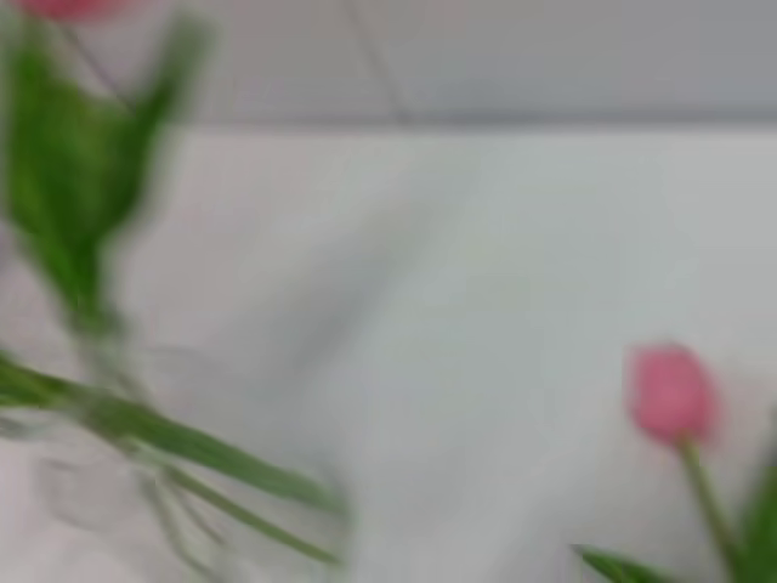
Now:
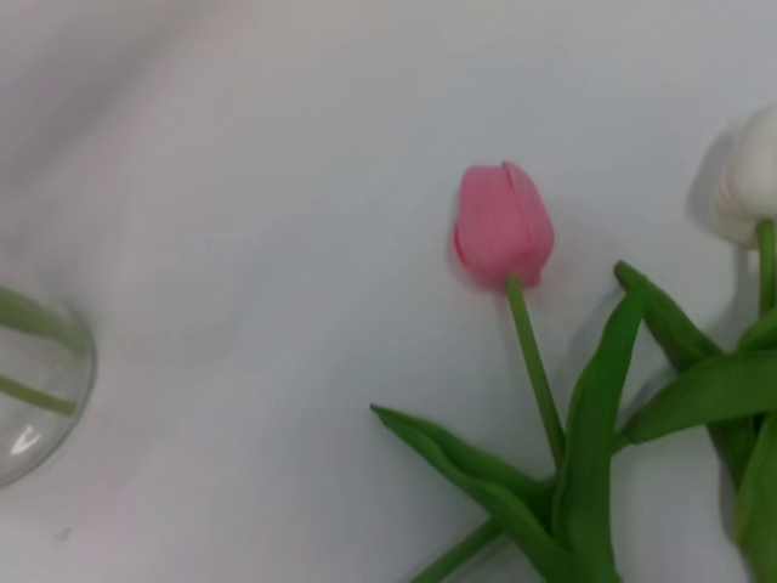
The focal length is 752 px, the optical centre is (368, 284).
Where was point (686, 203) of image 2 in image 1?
out of view
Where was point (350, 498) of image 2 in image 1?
out of view
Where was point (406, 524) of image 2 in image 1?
out of view
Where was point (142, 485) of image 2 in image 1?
out of view
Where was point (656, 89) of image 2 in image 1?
out of view
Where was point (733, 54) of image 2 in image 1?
out of view
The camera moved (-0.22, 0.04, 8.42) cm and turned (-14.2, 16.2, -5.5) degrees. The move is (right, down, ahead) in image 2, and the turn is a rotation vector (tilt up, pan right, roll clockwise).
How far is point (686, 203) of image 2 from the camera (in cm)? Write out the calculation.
Match in image 1: out of view, so can't triangulate
Depth ≈ 39.3 cm
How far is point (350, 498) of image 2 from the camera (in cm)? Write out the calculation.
Match in image 1: out of view, so can't triangulate
Depth ≈ 36.0 cm
